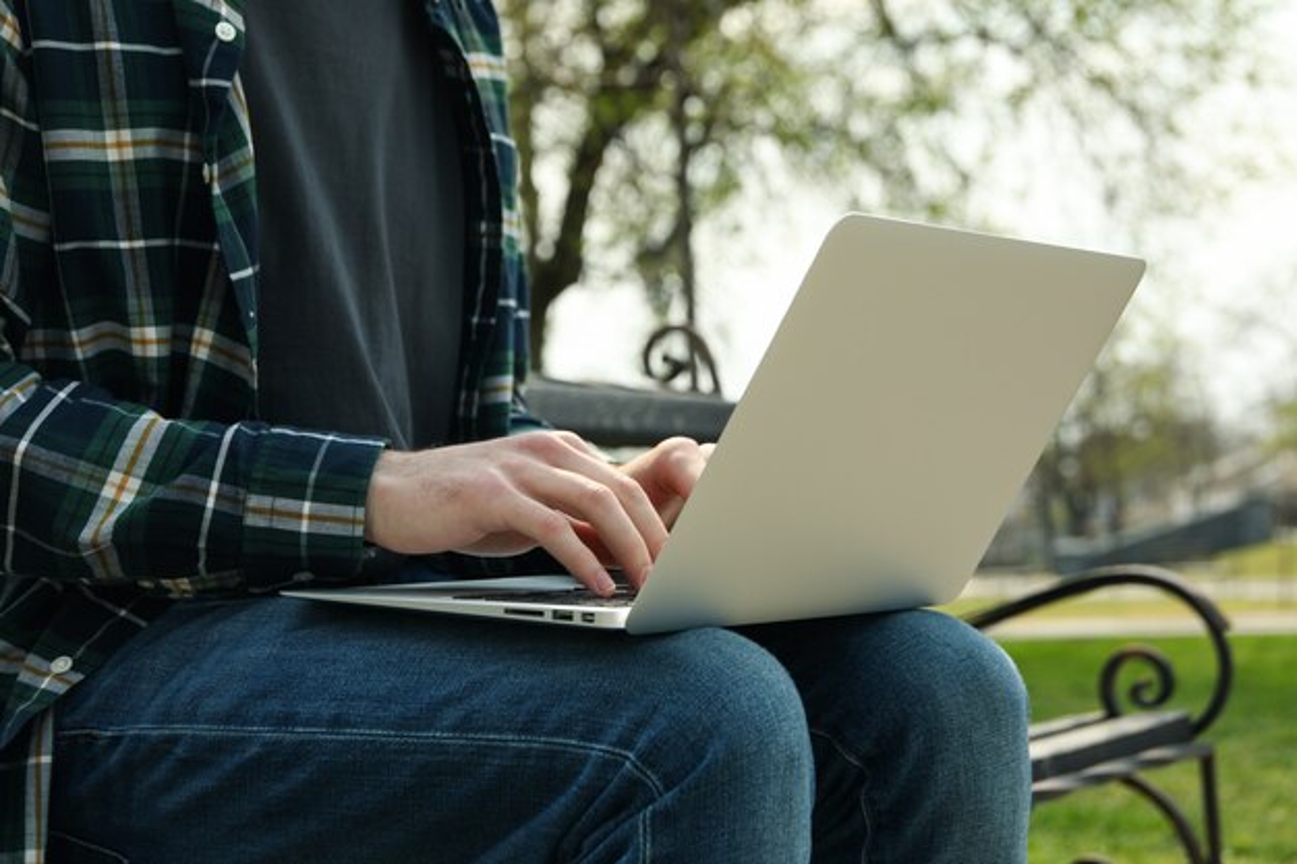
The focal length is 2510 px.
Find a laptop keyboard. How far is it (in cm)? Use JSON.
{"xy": [554, 597], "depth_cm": 117.0}
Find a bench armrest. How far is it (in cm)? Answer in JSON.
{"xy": [1136, 651], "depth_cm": 263.0}
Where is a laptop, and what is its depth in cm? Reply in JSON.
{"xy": [858, 438], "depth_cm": 116.0}
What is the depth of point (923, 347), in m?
1.157
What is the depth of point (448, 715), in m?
1.125
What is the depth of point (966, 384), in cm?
119.9
